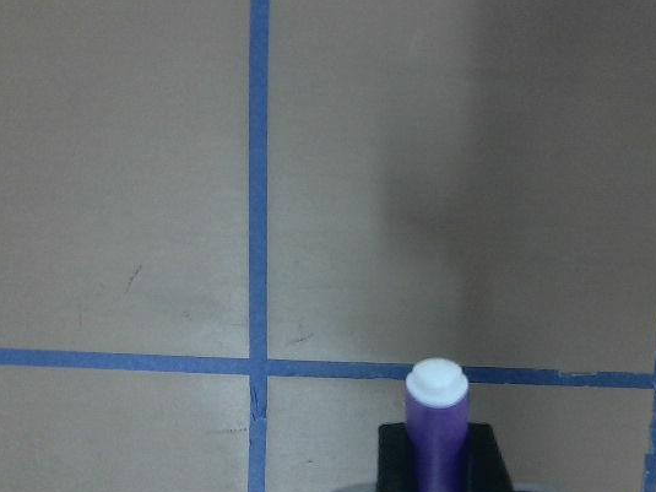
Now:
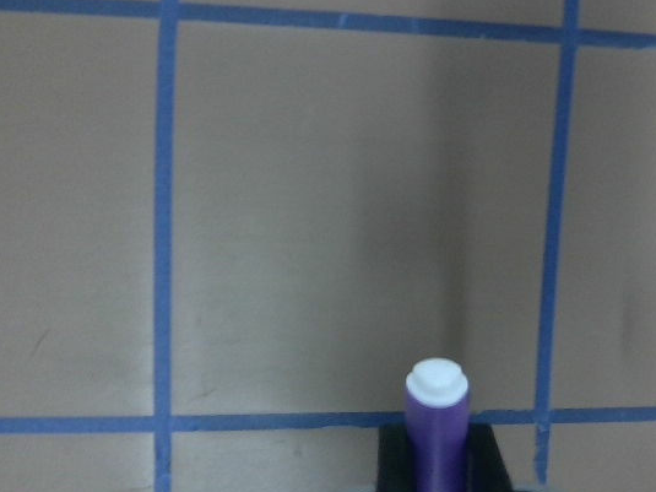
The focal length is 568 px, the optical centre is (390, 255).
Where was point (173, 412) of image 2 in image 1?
[269, 356]
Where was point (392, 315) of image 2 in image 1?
[502, 265]
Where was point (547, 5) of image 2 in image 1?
out of view
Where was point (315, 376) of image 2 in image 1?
[416, 326]
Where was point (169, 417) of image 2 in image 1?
[265, 361]
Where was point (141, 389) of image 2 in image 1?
[237, 332]
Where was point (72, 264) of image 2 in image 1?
[167, 199]
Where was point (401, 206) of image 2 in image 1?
[519, 143]
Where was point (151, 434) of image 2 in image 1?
[247, 377]
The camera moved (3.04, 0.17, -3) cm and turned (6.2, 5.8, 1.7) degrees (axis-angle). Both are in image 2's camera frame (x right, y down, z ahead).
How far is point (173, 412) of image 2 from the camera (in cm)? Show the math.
In image 1: (269, 356)
Lens distortion: small
Without the rotation = (269, 356) rotated by (-6.2, -5.8, -1.7) degrees = (207, 429)
Parallax in x = 207 − 173 = 34 px
Pixels from centre = 207 − 390 = -183 px
Depth = (focal length × move right − pixels from centre × move ahead) / parallax = (568 × 3.04 − (-183) × (-3)) / 34 = (1726.72 − 549) / 34 = 1177.72 / 34 = 34.6 cm
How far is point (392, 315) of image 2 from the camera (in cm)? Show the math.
In image 1: (502, 265)
Lens distortion: small
Without the rotation = (502, 265) rotated by (-6.2, -5.8, -1.7) degrees = (445, 324)
Parallax in x = 445 − 392 = 53 px
Pixels from centre = 445 − 390 = 55 px
Depth = (focal length × move right − pixels from centre × move ahead) / parallax = (568 × 3.04 − 55 × (-3)) / 53 = (1726.72 − (-165)) / 53 = 1891.72 / 53 = 35.7 cm
